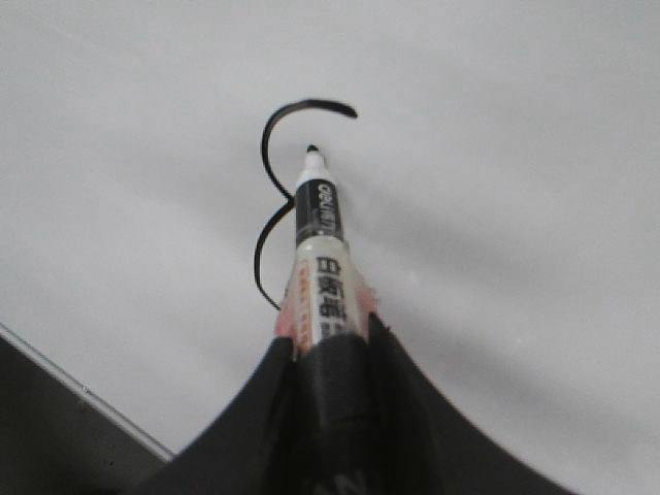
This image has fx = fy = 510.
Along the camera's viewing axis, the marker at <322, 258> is 134 mm out.
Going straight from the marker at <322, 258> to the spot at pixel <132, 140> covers 158 mm.
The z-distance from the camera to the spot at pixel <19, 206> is 293 mm.
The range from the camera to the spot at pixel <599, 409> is 198 mm.
